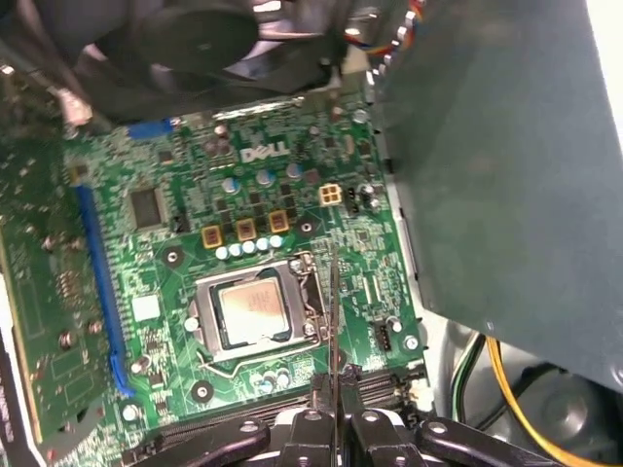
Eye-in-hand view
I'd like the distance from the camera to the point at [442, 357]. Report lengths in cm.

Looks like 23.2 cm.

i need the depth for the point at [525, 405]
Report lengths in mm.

About 237 mm.

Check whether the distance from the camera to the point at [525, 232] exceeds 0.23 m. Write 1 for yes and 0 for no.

0

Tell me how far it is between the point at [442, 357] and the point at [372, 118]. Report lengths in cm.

Estimated: 15.1 cm.

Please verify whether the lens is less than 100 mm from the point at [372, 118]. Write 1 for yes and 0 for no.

0

